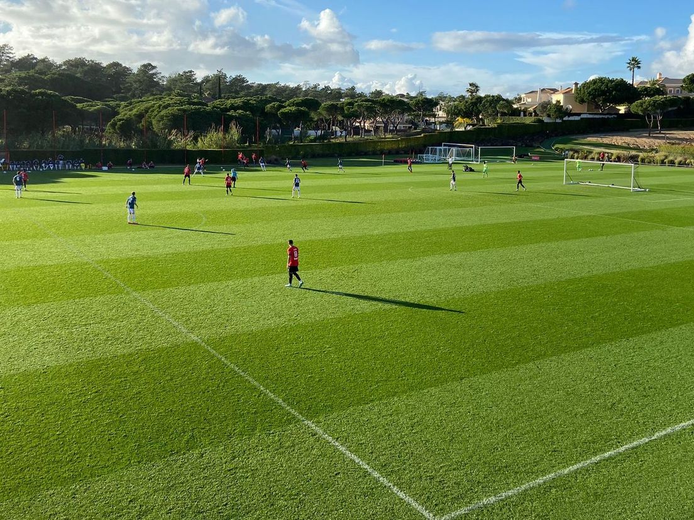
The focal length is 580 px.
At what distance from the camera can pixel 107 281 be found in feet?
57.4

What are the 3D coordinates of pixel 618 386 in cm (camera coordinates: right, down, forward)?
(525, 244, 1125)

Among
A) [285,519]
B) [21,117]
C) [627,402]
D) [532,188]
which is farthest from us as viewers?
[21,117]

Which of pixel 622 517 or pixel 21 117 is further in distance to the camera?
pixel 21 117

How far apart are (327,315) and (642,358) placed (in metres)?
7.27

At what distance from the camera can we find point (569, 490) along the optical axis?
27.0 ft

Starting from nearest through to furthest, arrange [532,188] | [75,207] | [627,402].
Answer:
[627,402] < [75,207] < [532,188]

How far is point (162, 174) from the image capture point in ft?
180

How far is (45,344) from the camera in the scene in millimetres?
12664

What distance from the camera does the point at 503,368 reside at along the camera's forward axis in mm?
11938

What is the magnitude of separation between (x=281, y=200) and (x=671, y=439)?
28422 mm

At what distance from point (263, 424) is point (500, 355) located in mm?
5561

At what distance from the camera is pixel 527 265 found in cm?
2023

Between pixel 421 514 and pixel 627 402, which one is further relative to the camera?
pixel 627 402

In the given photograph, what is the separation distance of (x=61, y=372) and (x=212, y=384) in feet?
10.0

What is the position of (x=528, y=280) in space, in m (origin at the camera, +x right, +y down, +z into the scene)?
(5.71, 0.64, 18.28)

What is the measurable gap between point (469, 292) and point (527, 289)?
181 cm

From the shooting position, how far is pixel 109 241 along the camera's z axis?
22844 mm

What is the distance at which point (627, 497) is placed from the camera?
8.05 m

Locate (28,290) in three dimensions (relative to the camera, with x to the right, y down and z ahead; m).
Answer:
(-8.92, 0.85, 16.33)

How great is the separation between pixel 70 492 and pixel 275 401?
3590 mm

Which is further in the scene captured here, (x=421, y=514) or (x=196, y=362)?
(x=196, y=362)

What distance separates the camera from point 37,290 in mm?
16328
